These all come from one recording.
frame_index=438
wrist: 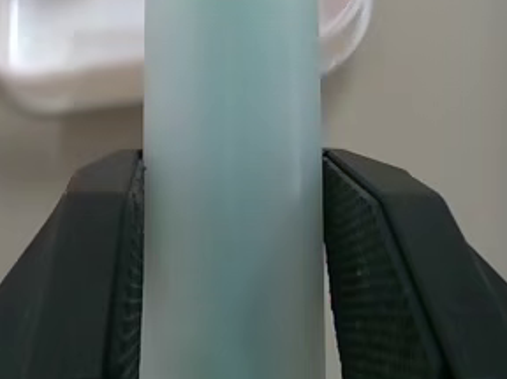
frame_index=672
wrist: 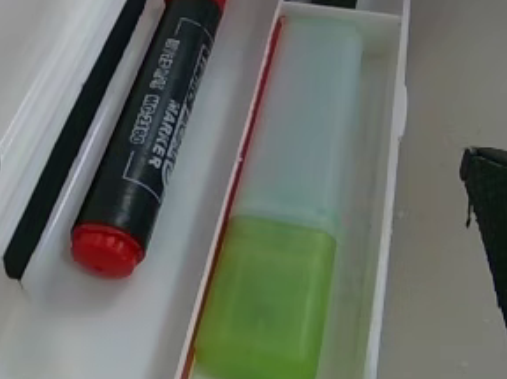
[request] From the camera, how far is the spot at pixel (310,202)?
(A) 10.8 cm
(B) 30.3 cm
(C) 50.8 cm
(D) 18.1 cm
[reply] (D)
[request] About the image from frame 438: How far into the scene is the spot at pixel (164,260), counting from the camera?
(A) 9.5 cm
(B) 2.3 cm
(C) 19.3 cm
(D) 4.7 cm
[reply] (A)
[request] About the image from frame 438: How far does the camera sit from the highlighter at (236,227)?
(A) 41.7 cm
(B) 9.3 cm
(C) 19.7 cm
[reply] (B)
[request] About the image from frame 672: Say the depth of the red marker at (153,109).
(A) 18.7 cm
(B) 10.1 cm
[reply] (A)
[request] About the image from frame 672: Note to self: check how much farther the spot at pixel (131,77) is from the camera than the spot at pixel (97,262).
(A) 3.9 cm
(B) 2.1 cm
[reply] (A)
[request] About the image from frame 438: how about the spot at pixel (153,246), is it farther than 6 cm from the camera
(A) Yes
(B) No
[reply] (A)
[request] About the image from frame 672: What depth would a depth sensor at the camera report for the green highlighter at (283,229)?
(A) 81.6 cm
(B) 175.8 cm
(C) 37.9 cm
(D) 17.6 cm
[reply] (D)
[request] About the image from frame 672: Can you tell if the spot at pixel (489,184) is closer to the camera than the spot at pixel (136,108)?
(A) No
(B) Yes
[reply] (B)
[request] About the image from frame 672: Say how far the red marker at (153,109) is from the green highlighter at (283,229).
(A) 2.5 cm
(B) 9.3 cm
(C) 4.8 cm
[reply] (C)
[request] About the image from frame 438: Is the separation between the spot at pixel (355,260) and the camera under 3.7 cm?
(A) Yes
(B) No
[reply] (B)
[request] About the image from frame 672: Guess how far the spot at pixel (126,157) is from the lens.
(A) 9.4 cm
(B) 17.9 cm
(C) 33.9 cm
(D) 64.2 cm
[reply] (B)
